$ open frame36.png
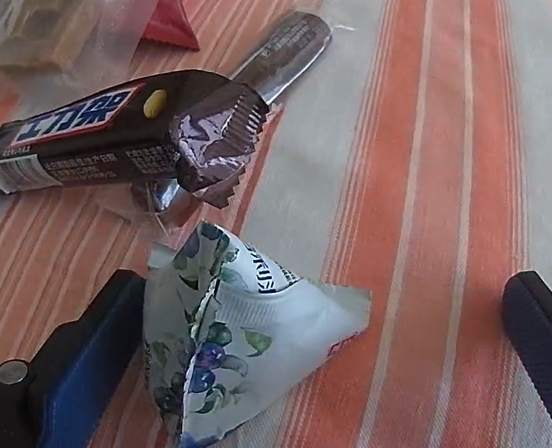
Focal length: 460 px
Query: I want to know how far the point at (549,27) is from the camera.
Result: roughly 4.7 inches
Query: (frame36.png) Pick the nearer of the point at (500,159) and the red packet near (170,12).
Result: the point at (500,159)
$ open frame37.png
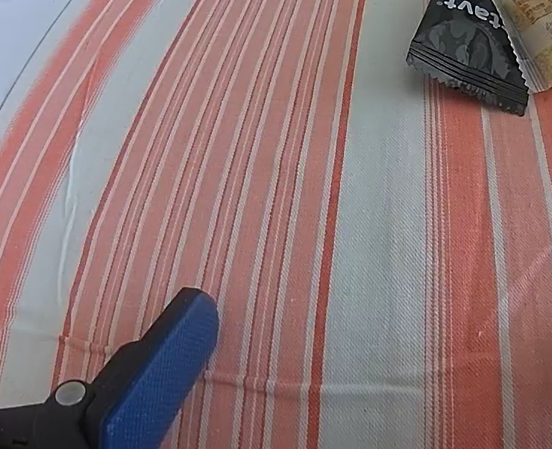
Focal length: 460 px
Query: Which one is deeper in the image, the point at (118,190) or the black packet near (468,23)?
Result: the point at (118,190)
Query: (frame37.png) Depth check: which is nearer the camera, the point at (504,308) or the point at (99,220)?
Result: the point at (504,308)
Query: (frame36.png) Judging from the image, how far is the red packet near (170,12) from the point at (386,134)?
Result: roughly 2.9 inches
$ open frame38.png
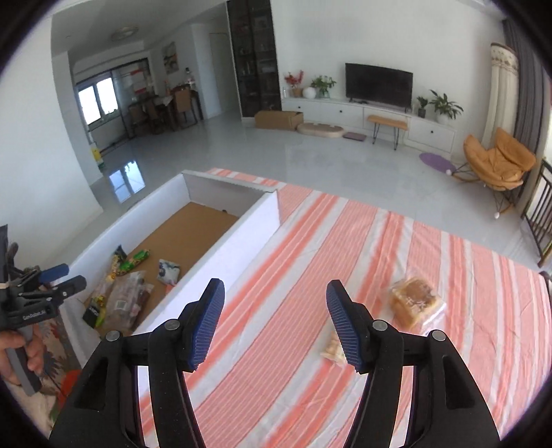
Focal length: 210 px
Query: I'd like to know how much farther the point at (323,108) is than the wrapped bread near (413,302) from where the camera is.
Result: roughly 85.1 inches
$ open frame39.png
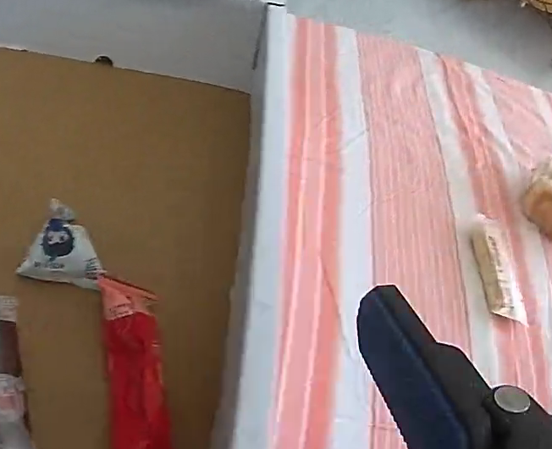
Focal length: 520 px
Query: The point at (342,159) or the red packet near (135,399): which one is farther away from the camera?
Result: the point at (342,159)
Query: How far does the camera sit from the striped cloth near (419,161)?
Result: roughly 18.6 inches
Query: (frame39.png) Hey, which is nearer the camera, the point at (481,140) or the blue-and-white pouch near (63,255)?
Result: the blue-and-white pouch near (63,255)
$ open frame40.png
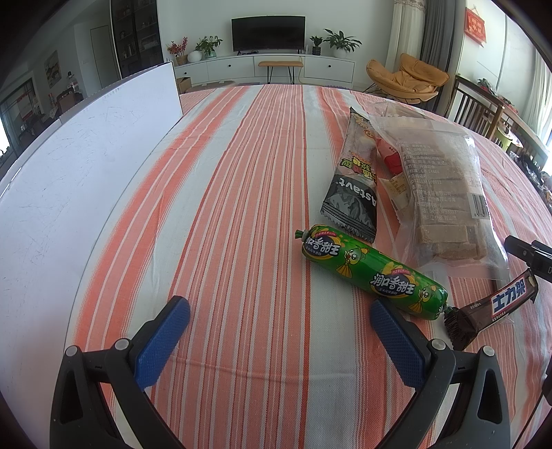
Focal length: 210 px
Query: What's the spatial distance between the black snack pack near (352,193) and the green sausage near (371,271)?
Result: roughly 2.4 inches
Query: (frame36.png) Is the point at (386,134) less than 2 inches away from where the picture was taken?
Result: no
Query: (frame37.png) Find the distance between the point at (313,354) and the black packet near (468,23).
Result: roughly 4.5 inches
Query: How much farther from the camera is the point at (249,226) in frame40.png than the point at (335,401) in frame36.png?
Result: 2.6 inches
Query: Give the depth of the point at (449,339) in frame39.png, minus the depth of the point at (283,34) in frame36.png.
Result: 9.1 inches
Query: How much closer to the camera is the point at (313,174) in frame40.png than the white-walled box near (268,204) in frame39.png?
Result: 3.0 inches
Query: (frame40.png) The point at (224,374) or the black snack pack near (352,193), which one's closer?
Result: the point at (224,374)
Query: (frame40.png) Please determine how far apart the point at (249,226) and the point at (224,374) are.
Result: roughly 3.8 inches
